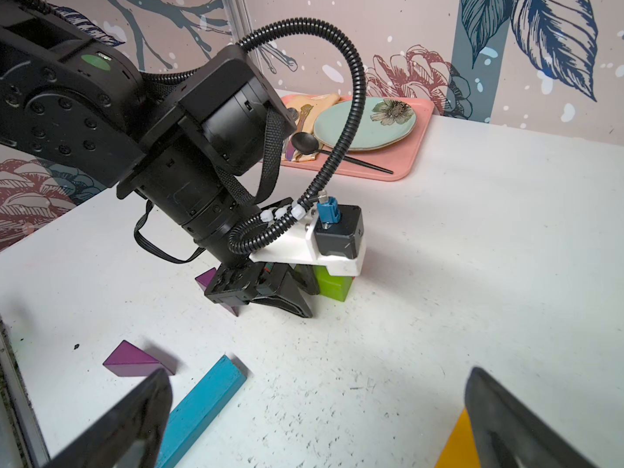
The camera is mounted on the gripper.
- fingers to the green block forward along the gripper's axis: 0.192 metres
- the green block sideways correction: 0.015 metres to the right
